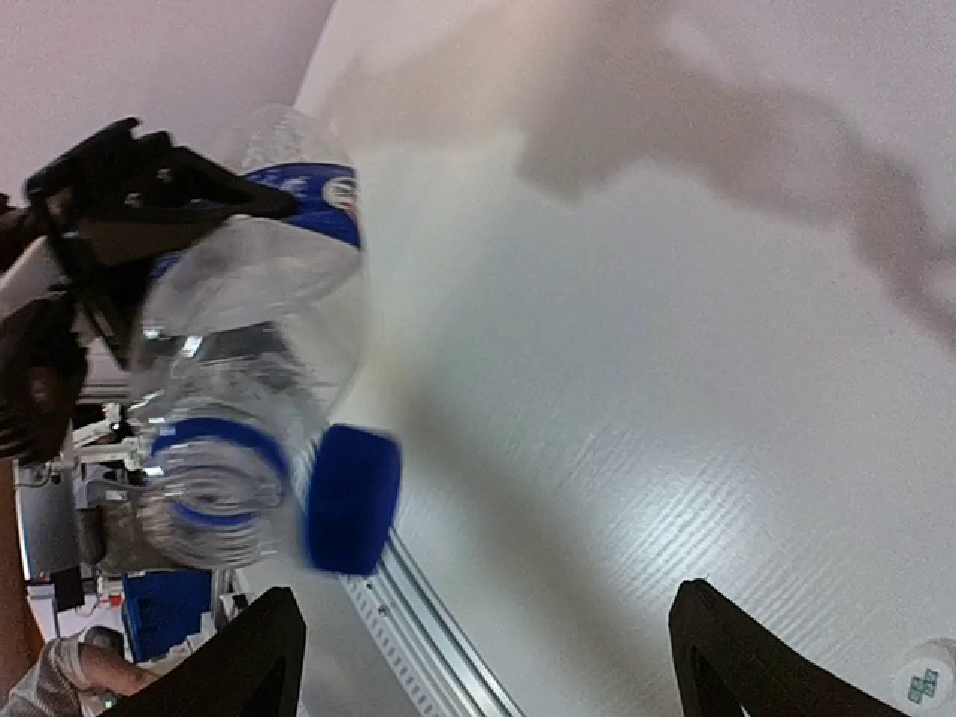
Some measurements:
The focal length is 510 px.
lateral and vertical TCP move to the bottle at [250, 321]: 5.6 centimetres left and 4.7 centimetres up
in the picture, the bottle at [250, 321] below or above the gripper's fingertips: Above
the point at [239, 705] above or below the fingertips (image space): Below
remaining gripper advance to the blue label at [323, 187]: 12.3 centimetres
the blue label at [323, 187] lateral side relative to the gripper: Left
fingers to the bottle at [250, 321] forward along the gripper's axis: 4.5 centimetres
